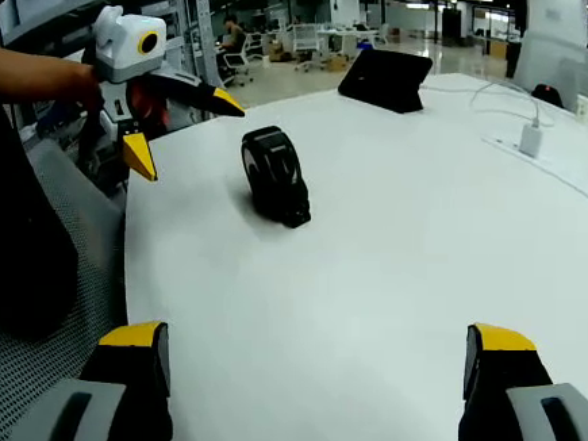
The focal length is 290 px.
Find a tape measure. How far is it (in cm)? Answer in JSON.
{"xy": [276, 175], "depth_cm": 28.4}
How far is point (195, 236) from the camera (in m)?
0.292
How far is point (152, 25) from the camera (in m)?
0.225
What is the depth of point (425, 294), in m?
0.215
